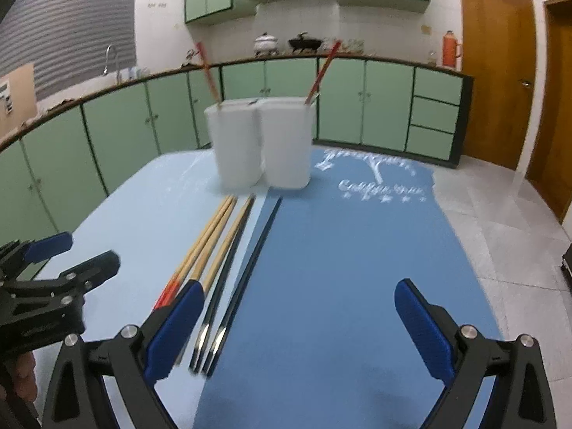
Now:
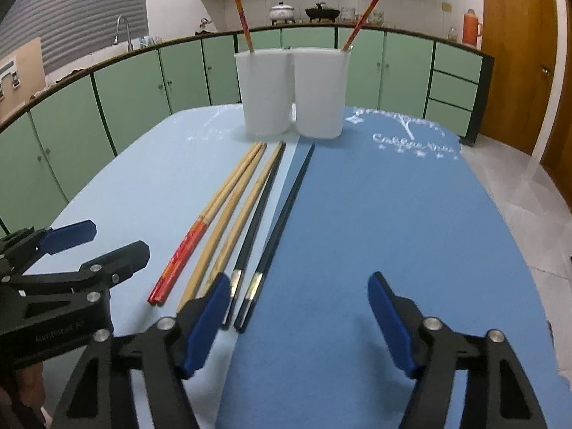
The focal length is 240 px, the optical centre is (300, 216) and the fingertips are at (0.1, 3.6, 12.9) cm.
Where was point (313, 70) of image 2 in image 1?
[279, 124]
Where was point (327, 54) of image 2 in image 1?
[291, 108]
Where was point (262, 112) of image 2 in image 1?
[234, 164]
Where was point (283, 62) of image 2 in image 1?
[251, 118]
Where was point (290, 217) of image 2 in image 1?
[253, 273]
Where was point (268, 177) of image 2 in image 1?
[235, 235]
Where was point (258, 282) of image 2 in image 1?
[221, 335]
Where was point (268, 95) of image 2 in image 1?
[238, 148]
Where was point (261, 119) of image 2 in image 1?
[234, 170]
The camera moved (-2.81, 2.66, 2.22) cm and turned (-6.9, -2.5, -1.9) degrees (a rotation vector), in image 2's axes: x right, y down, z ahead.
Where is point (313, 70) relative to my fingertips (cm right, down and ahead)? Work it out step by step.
Same point in image 1: (279, 124)
Lens distortion: too large to triangulate
Estimated depth ~ 25.7 cm
Right of the camera ~ 1.6 cm
Down from the camera ~ -18.2 cm
From the fingertips = (right, down, depth) - fingertips = (1.6, -18.2, 25.7) - (0.1, 3.6, 12.9) = (1.5, -21.8, 12.8) cm
Between the fingers? no
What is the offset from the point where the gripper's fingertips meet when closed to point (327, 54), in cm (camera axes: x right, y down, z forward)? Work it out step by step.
Same point in image 1: (291, 108)
Lens distortion: too large to triangulate
Estimated depth ~ 23.8 cm
Right of the camera ~ 3.3 cm
Down from the camera ~ -19.4 cm
From the fingertips = (right, down, depth) - fingertips = (3.3, -19.4, 23.8) - (0.1, 3.6, 12.9) = (3.2, -23.0, 10.9) cm
Between the fingers? no
